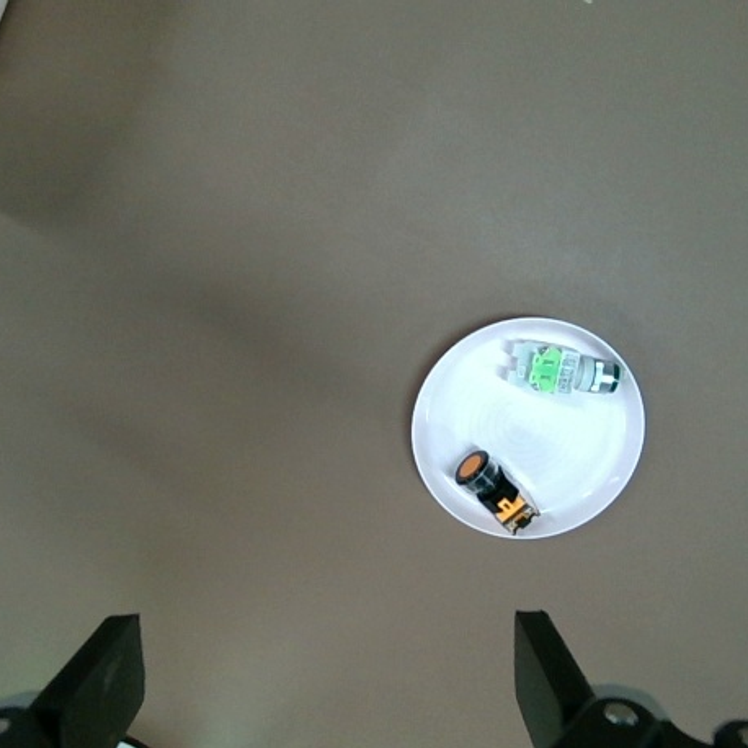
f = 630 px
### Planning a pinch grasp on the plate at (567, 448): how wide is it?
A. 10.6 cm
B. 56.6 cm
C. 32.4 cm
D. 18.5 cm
D. 18.5 cm

